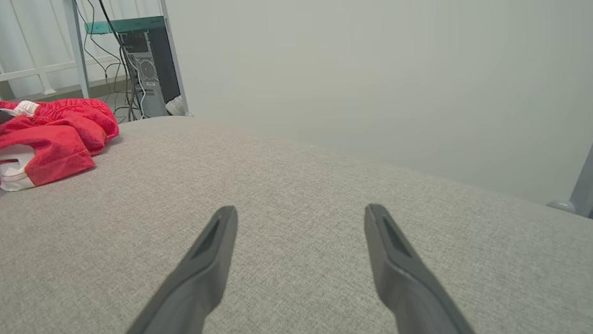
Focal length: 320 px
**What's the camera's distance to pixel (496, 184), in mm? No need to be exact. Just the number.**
530

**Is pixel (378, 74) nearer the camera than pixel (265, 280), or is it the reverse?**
pixel (265, 280)

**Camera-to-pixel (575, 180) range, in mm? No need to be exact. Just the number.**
461

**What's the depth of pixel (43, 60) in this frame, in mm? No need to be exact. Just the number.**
1857

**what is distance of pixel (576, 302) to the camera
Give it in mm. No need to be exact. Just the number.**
159

